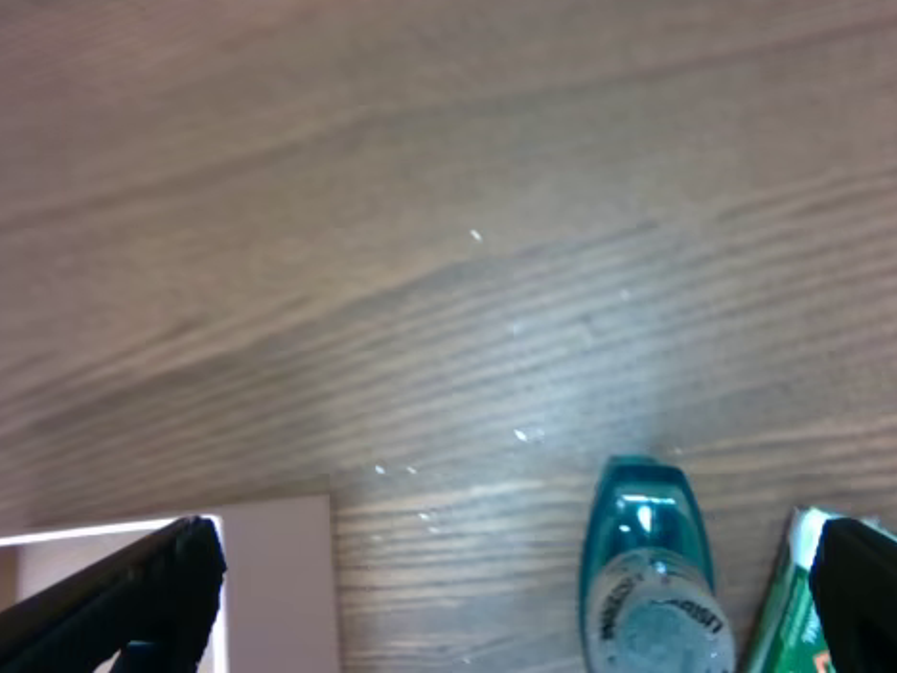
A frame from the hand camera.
- State the lateral offset of the green packet with respect to the gripper tips. Reply in plain English.
- To be in line with the green packet, the fingertips should slide 11.5 cm to the right.
- Am I supposed to move up or down in my camera frame to point at the green packet? Reply in plain English.
- Going by the hand-eye camera, the hand must shift toward the green packet down.
- What's the forward offset of the green packet from the fingertips along the tool axis? Reply in plain English.
- The fingertips would draw level with the green packet after a forward move of 11.6 cm.
